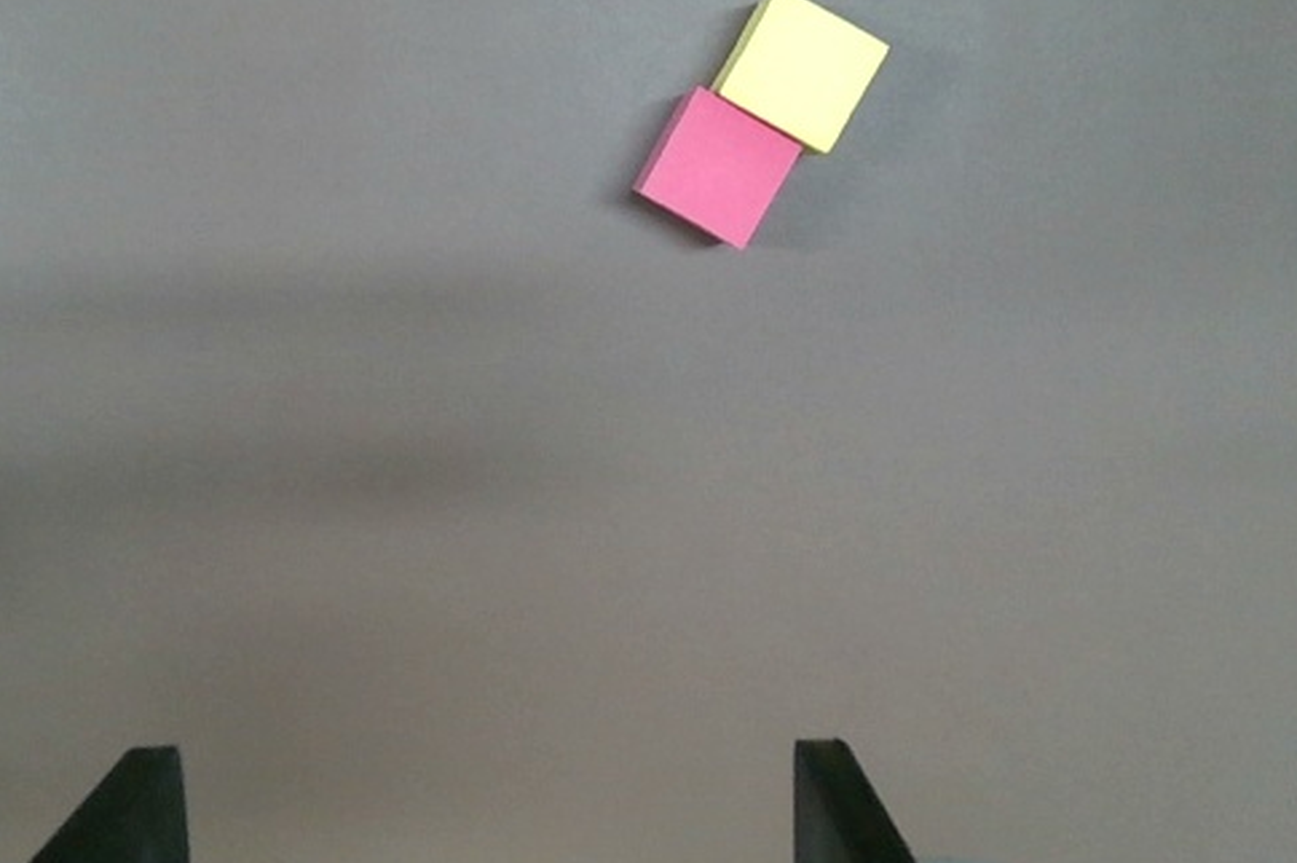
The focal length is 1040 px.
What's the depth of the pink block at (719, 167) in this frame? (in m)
0.51 metres
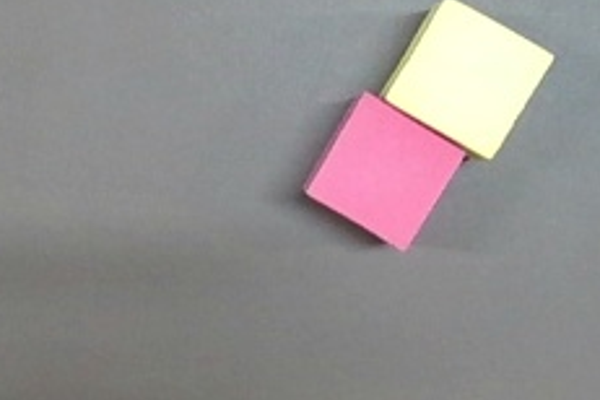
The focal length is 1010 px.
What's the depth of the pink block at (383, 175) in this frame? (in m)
0.51 metres
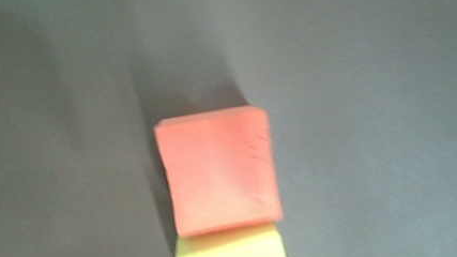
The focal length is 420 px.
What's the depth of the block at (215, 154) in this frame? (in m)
0.23 metres
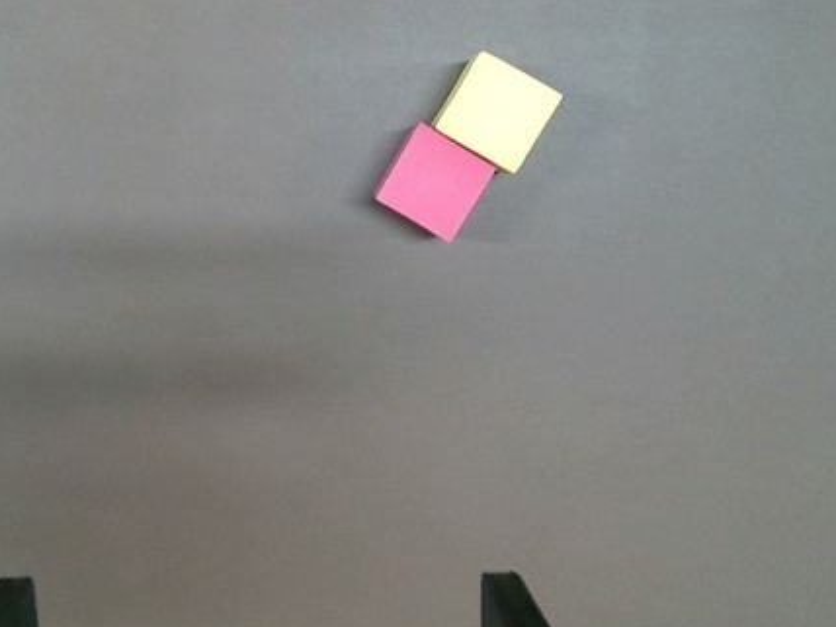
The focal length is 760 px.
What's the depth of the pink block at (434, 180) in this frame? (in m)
0.51 metres
